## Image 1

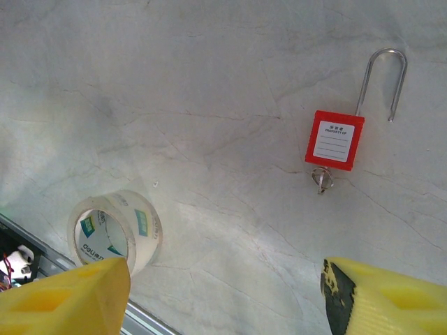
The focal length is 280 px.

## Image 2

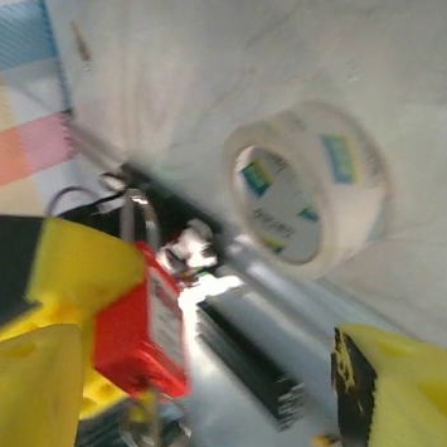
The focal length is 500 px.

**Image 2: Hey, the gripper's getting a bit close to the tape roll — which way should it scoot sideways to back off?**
Left

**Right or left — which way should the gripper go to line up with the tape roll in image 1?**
Left

